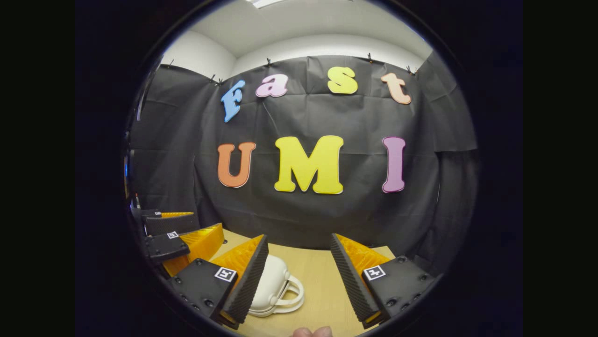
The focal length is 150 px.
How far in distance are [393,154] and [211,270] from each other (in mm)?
865

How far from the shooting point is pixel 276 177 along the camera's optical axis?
870 millimetres

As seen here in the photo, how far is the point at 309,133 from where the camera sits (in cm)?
80.2

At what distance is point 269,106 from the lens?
2.843 ft

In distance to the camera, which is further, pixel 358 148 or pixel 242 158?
pixel 242 158

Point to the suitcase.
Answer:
[273, 285]

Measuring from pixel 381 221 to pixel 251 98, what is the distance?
1240 mm

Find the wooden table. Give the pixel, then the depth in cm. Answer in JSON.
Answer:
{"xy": [317, 285], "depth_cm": 49.6}

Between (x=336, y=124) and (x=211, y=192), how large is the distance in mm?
1017

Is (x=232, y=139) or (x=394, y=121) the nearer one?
(x=394, y=121)

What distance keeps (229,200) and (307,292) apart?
2.698ft

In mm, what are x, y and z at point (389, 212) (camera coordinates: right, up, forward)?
(516, -185, 705)

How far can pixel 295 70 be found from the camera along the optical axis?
2.597ft

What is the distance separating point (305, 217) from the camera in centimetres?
83.2

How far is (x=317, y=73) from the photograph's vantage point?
2.455 ft

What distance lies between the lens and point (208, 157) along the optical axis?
1.060 meters

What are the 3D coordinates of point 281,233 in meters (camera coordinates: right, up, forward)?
(-0.084, -0.359, 0.892)

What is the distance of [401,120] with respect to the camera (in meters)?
0.660

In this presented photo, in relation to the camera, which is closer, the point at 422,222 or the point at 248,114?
the point at 422,222
